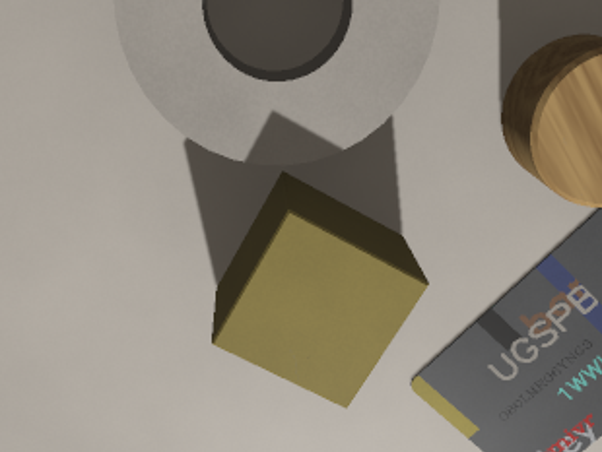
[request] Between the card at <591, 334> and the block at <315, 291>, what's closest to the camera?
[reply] The block
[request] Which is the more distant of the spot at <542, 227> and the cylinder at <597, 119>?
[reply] The spot at <542, 227>
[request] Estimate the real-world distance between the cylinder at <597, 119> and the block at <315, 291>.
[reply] 7.2 cm
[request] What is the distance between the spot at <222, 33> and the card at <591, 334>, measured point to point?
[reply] 12.7 cm
